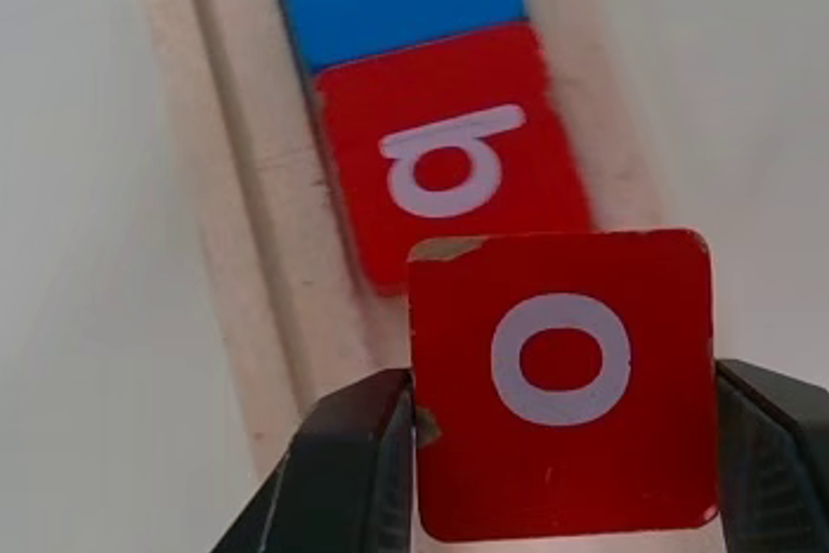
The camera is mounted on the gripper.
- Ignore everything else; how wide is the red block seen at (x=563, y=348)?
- 0.031 meters.
